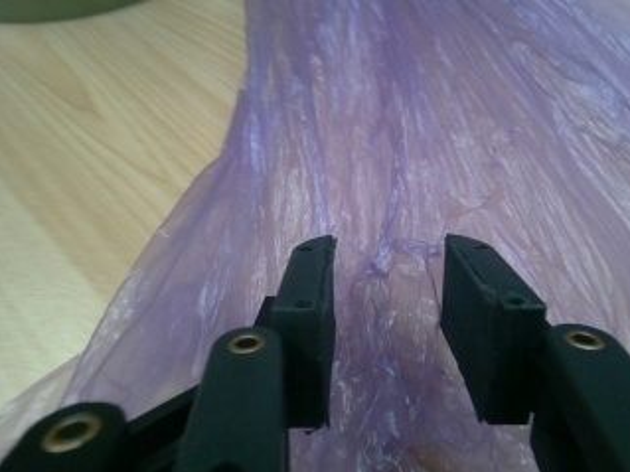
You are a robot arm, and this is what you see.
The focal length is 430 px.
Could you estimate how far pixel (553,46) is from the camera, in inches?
7.2
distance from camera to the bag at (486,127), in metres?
0.158
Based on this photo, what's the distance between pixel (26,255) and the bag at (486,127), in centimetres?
16.1
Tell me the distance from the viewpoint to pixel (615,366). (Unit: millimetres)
56
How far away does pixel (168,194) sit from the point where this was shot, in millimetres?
146
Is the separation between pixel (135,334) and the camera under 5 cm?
no
